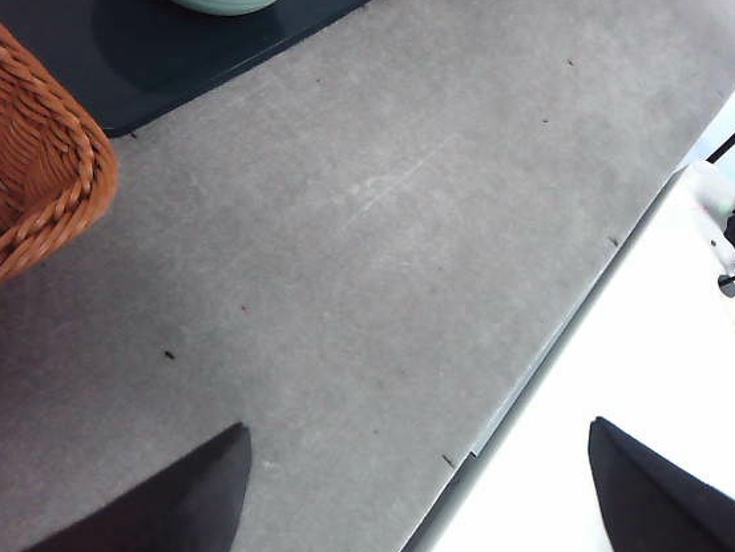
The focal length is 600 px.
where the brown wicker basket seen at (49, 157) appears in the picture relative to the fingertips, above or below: above
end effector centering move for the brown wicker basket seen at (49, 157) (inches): 6.2 left, 1.4 up
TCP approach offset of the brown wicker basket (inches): 6.1
